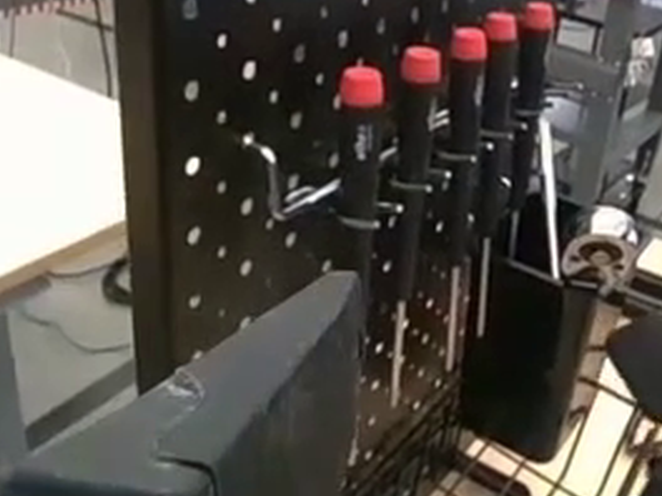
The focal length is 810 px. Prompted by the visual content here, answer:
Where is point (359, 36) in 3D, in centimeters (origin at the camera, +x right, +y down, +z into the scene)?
(1.1, -8.0, 30.3)

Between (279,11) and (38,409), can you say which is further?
(38,409)

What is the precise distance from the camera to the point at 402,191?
308 mm

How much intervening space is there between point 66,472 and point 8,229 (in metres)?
1.128

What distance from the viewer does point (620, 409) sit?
27.18 inches

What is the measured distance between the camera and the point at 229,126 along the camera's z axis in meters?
0.262

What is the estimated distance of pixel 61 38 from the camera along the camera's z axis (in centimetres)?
370.3

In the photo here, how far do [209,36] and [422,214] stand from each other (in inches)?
5.33

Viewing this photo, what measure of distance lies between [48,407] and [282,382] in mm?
2030

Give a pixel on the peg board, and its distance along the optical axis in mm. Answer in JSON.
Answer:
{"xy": [322, 93], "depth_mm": 295}

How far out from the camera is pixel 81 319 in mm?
2245

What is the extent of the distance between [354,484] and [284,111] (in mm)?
255

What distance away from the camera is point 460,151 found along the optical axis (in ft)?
1.092

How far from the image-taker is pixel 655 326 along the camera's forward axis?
0.282 metres

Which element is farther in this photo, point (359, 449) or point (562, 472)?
point (562, 472)

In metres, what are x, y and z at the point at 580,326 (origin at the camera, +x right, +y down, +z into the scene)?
(0.131, 0.042, 0.418)

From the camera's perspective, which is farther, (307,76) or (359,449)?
(359,449)

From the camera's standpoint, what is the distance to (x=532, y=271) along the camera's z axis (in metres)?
0.414
